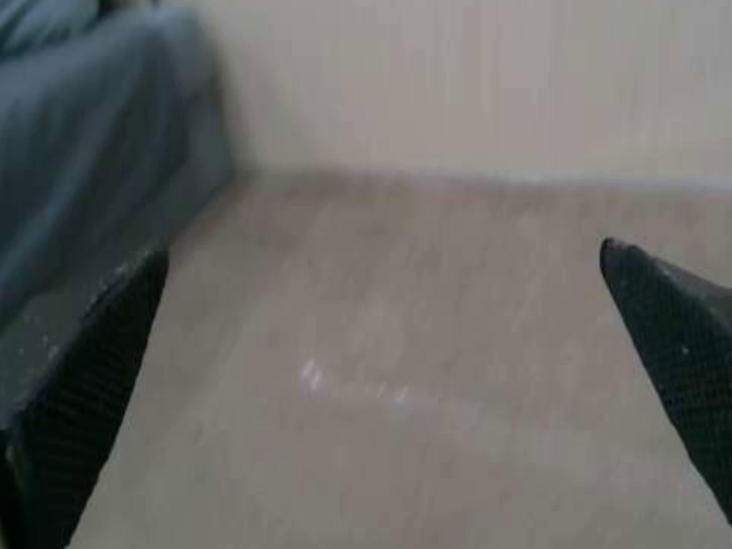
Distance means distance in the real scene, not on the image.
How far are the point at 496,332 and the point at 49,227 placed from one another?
600 mm

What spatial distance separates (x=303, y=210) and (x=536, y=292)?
1.468 ft

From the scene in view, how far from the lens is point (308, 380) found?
0.62 m

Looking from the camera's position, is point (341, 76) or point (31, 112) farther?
point (341, 76)

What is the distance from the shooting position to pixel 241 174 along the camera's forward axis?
1081 millimetres

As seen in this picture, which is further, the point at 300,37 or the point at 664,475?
the point at 300,37

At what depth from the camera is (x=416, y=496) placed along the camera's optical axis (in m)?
0.49

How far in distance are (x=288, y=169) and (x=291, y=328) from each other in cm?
42.0

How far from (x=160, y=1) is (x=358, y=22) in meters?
0.43

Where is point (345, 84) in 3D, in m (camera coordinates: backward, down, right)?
(-0.919, -0.267, -0.039)

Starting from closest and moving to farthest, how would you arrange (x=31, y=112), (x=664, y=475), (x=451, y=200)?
1. (x=664, y=475)
2. (x=31, y=112)
3. (x=451, y=200)

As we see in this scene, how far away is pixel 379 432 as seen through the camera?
0.55 meters

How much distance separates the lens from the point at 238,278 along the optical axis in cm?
81.4

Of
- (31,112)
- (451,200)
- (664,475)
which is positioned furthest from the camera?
(451,200)

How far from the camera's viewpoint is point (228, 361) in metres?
0.68

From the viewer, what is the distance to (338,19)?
865 mm

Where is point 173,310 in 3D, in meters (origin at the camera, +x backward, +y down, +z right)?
(-0.784, 0.044, -0.309)

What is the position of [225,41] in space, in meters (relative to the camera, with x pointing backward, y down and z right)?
(-0.963, -0.349, -0.281)

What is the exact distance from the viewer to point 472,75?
825 mm

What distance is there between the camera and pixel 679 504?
44.5cm

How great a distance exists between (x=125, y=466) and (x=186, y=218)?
0.42 metres

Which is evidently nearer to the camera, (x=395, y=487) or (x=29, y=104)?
(x=395, y=487)

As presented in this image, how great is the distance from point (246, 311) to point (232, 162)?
0.39m
